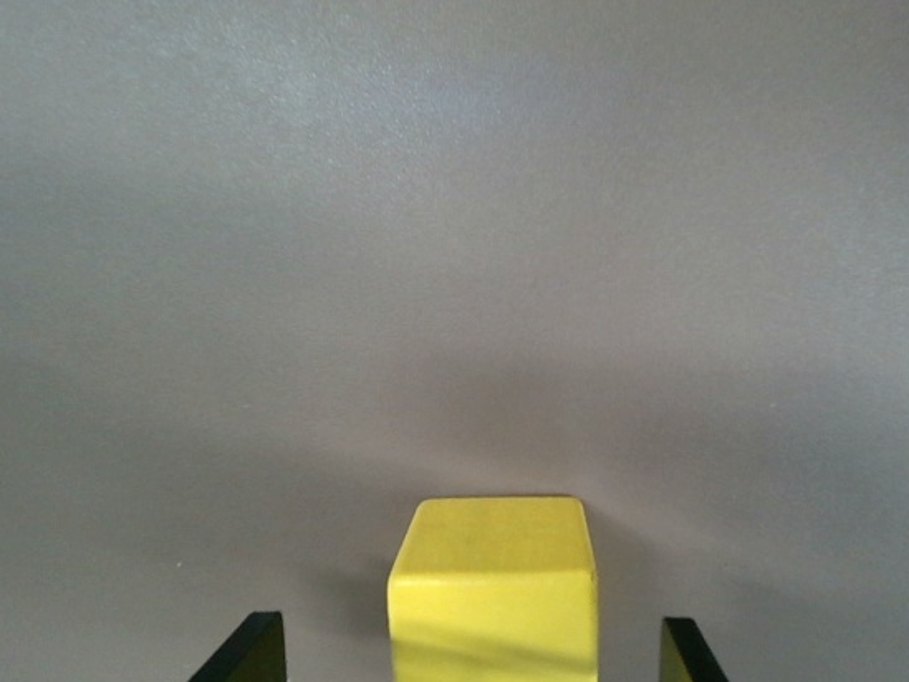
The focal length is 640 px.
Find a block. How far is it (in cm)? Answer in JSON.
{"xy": [492, 583], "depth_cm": 15.1}
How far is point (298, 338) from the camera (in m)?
0.187
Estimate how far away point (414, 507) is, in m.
0.198
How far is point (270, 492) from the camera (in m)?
0.198
